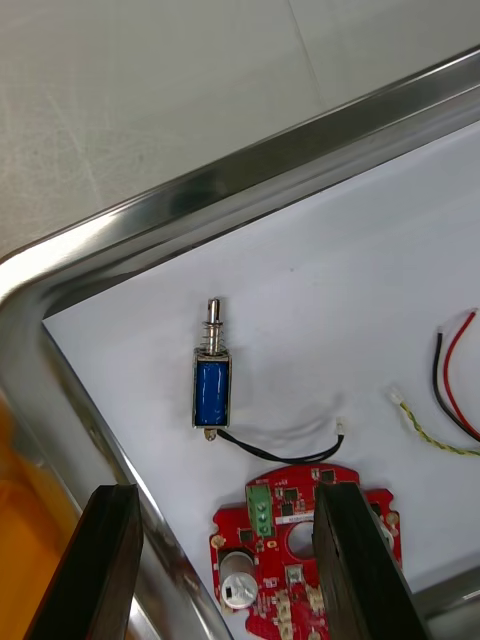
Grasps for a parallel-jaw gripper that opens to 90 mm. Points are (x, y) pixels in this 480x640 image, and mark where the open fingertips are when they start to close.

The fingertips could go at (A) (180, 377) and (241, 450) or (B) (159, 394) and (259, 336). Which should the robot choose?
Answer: B

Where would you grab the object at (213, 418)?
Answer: [[167, 360], [256, 359]]

